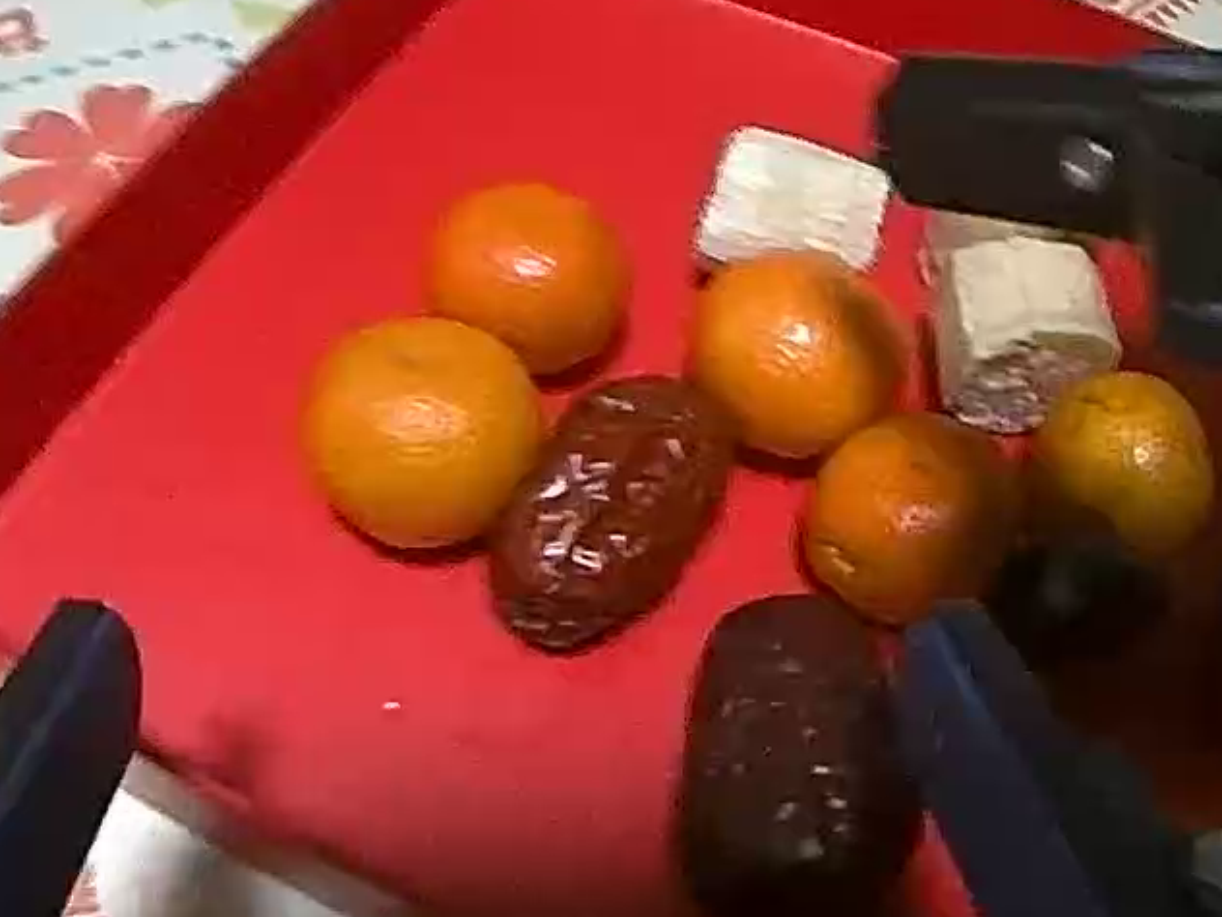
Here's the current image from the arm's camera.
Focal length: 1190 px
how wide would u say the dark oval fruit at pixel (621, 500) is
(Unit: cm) ~2.6 cm
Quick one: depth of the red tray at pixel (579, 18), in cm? ~28.2 cm
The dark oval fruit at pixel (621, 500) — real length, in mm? ~45 mm
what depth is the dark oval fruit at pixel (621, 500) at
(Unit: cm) ~16.5 cm
